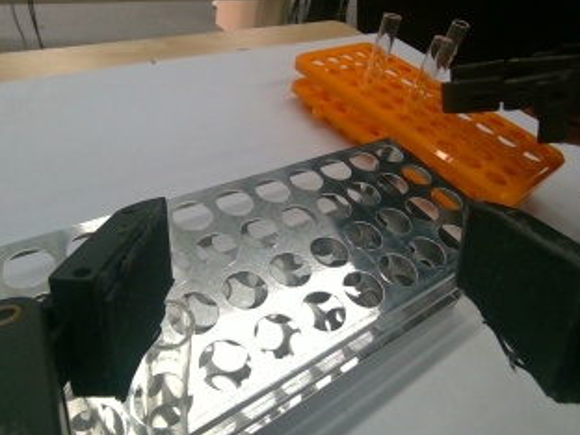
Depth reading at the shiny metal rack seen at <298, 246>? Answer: about 188 millimeters
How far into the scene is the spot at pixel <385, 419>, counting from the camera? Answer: about 215 millimeters
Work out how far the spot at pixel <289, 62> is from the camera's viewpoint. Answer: about 506 millimeters
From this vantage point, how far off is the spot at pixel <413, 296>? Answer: about 184 millimeters
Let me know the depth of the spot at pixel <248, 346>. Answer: about 149 millimeters
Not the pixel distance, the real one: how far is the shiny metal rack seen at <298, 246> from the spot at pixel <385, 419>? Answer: about 108 millimeters
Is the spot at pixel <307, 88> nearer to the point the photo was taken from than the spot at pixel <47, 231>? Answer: no
